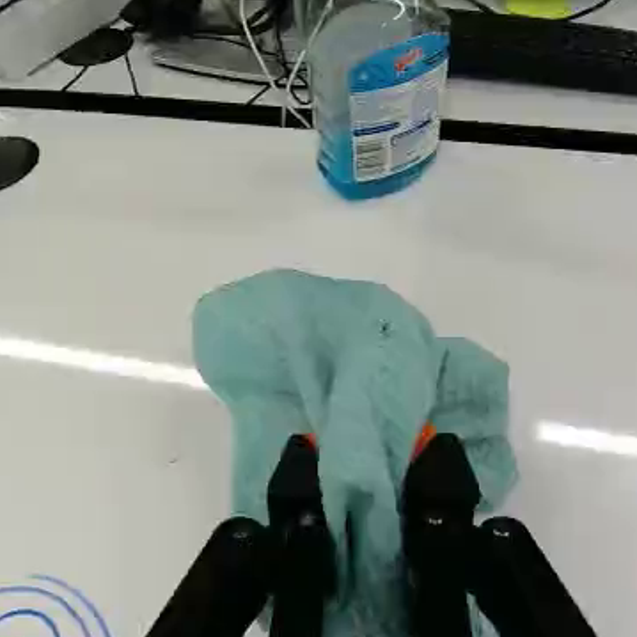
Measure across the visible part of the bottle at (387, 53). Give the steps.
Physical size ≈ 10.1 cm
Opposite edges: (307, 53), (446, 53)
Size in the image = 446 - 307 = 139 px
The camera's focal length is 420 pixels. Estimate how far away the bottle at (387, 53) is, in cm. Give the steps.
Distance = focal length × physical size / size in the image = 420 × 10.1 / 139 = 30.5 cm
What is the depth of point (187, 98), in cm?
45.3
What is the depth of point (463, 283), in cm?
33.3
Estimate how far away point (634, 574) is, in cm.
22.8
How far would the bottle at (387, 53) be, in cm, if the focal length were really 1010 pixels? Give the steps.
Distance = focal length × physical size / size in the image = 1010 × 10.1 / 139 = 73.4 cm
